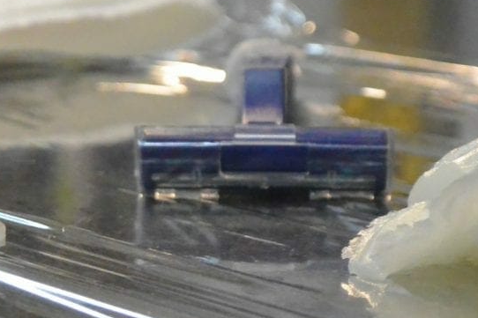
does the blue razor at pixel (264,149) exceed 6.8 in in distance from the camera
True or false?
true
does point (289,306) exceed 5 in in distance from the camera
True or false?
true
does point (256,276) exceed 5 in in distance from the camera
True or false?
true
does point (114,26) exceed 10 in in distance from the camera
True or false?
true
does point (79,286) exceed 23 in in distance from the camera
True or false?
false
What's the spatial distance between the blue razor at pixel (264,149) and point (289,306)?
2.2 in
